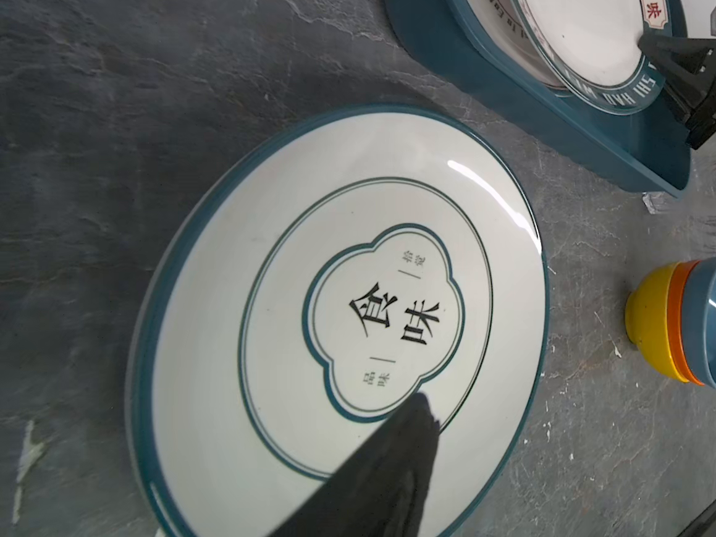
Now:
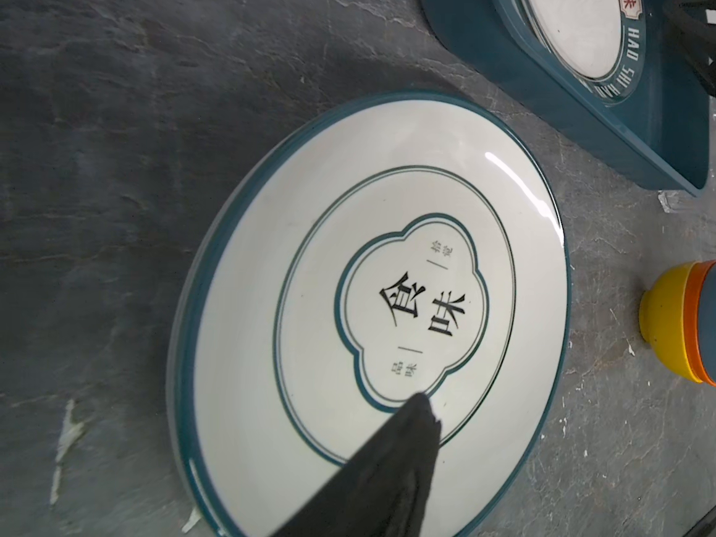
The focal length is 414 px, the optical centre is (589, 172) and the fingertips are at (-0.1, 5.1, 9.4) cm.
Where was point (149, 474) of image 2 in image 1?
[113, 493]
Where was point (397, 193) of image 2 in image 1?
[366, 204]
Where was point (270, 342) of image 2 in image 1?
[235, 356]
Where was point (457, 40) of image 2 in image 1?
[425, 52]
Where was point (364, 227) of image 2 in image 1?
[332, 240]
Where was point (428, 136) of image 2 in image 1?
[396, 148]
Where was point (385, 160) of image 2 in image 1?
[352, 173]
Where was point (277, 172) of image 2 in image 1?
[236, 188]
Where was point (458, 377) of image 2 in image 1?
[434, 385]
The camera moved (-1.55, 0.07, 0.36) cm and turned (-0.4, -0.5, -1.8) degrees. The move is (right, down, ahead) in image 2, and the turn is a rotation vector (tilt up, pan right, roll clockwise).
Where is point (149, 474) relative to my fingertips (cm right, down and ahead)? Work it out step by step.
In image 1: (113, 493)
Lens distortion: small
With the camera's turn undone = (113, 493) rotated by (0.4, 0.5, 1.8) degrees = (114, 470)
Disparity in x = 114 − 149 = -35 px
Pixels from centre = 114 − 589 = -475 px
Depth = (focal length × move right − pixels from centre × move ahead) / disparity = (414 × (-1.55) − (-475) × 0.36) / (-35) = (-641.7 − (-171)) / (-35) = -470.7 / (-35) = 13.4 cm
Right of the camera ≈ -14.3 cm
Down from the camera ≈ 9.1 cm
From the fingertips = (right, down, depth) − fingertips = (-14.3, 9.1, 13.4) − (-0.1, 5.1, 9.4) = (-14.2, 4.0, 4.0) cm
Would the fingertips close on that exact spot? no
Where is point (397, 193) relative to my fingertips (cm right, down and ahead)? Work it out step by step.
In image 1: (366, 204)
Lens distortion: small
With the camera's turn undone = (366, 204) rotated by (0.4, 0.5, 1.8) degrees = (370, 194)
Disparity in x = 370 − 397 = -27 px
Pixels from centre = 370 − 589 = -219 px
Depth = (focal length × move right − pixels from centre × move ahead) / disparity = (414 × (-1.55) − (-219) × 0.36) / (-27) = (-641.7 − (-78.84)) / (-27) = -562.86 / (-27) = 20.8 cm
Right of the camera = (x − centre x) × depth / focal length = (397 − 589) × 20.8 / 414 = -9.6 cm
Down from the camera = (y − centre y) × depth / focal length = (193 − 172) × 20.8 / 414 = 1.1 cm
From the fingertips = (right, down, depth) − fingertips = (-9.6, 1.1, 20.8) − (-0.1, 5.1, 9.4) = (-9.5, -4.0, 11.4) cm
Would the fingertips close on that exact spot? no
